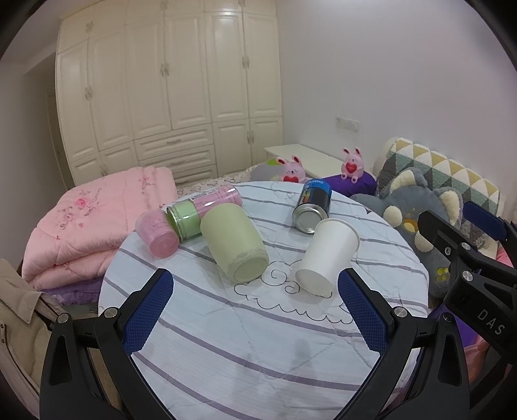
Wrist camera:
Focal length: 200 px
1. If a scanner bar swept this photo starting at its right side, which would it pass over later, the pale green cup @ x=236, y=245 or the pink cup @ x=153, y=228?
the pink cup
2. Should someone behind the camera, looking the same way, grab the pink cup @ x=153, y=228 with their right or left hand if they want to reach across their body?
right
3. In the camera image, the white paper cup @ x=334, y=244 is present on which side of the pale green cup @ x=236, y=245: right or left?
right
